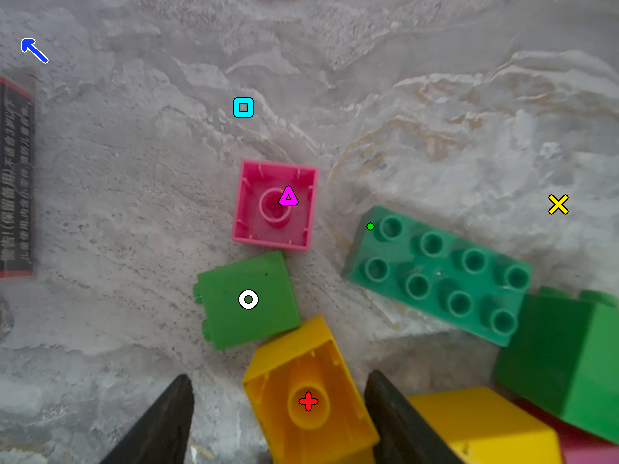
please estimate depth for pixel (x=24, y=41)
5.1 inches

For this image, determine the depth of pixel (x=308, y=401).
3.2 inches

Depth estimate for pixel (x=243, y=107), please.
5.2 inches

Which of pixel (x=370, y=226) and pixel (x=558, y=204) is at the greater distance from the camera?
Pixel (x=558, y=204)

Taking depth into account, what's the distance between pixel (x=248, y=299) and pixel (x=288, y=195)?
1.8 inches

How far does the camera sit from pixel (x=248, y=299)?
4.2 inches

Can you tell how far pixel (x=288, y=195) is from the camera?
4.4 inches

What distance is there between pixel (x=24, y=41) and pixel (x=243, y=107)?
5.2 inches

